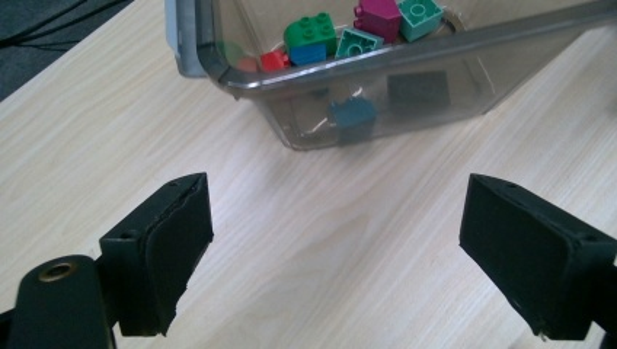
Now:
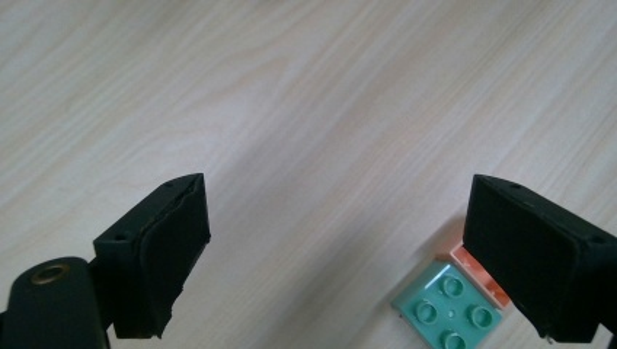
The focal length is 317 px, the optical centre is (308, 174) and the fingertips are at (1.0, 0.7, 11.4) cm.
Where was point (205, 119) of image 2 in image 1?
[309, 266]
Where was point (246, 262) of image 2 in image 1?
out of view
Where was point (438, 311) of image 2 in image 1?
out of view
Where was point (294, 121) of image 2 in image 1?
[377, 269]
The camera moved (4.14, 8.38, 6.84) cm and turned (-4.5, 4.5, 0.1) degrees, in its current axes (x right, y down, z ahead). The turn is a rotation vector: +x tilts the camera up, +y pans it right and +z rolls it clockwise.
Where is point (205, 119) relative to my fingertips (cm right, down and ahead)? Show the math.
Same point in image 1: (309, 266)
Lens distortion: small
Corrected for the turn = (309, 266) rotated by (4.5, -4.5, -0.1) degrees = (284, 240)
Disparity in y = 240 - 119 = 121 px
Pixels from centre = 240 - 174 = 66 px
Depth = (focal length × move down - pixels from centre × move ahead) / disparity = (317 × 8.38 - 66 × 6.84) / 121 = (2656.46 - 451.44) / 121 = 2205.02 / 121 = 18.2 cm
Right of the camera = (x - centre x) × depth / focal length = (205 - 308) × 18.2 / 317 = -5.9 cm
Down from the camera = (y - centre y) × depth / focal length = (119 - 174) × 18.2 / 317 = -3.2 cm
Offset = (right, down, depth) - fingertips = (-5.9, -3.2, 18.2) - (1.0, 0.7, 11.4) = (-6.9, -3.9, 6.8) cm
Between the fingers? no
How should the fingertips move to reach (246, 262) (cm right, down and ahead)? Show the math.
Same point in image 1: out of view, so can't triangulate
Depth ≈ 16.3 cm
Right of the camera = (x - centre x) × depth / focal length = (246 - 308) × 16.3 / 317 = -3.2 cm
Down from the camera = (y - centre y) × depth / focal length = (262 - 174) × 16.3 / 317 = 4.5 cm
Offset = (right, down, depth) - fingertips = (-3.2, 4.5, 16.3) - (1.0, 0.7, 11.4) = (-4.2, 3.8, 4.9) cm
Between the fingers? no
